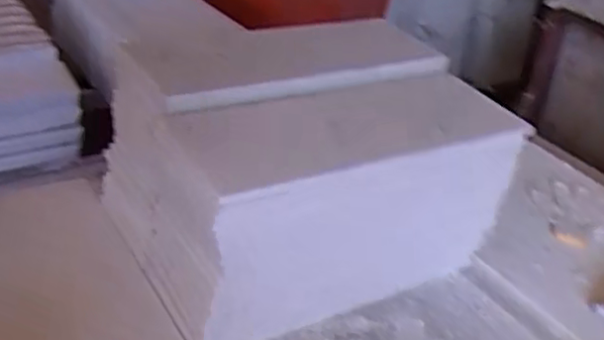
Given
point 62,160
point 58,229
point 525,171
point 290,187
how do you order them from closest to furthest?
1. point 290,187
2. point 58,229
3. point 525,171
4. point 62,160

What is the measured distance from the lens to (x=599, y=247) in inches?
43.28

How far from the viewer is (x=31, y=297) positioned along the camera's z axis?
762mm

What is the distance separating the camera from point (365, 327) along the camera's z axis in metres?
0.861

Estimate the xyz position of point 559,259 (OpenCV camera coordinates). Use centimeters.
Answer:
(41.9, 14.6, 107.8)

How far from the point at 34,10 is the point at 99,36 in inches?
16.09

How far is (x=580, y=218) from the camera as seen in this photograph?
45.36 inches

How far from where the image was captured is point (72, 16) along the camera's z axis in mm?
2339

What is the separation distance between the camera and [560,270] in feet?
3.491

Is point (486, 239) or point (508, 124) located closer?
point (508, 124)

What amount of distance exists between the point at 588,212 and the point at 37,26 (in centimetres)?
208.6

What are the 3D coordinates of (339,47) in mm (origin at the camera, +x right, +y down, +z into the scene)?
(65, -216, 1145)

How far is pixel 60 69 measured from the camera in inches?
91.09

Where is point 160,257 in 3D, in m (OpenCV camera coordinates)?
(-0.182, 0.113, 0.823)

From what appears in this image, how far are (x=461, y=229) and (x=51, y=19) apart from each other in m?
2.020

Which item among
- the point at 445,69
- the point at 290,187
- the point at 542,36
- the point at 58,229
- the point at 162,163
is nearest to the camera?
the point at 290,187

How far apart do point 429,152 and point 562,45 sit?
1.880 meters

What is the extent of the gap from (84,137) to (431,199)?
166.4 centimetres

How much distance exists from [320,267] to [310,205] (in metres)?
0.137

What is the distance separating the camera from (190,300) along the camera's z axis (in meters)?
0.764

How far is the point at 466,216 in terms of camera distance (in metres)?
0.934

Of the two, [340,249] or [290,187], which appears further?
[340,249]

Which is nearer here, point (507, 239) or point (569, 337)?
point (569, 337)
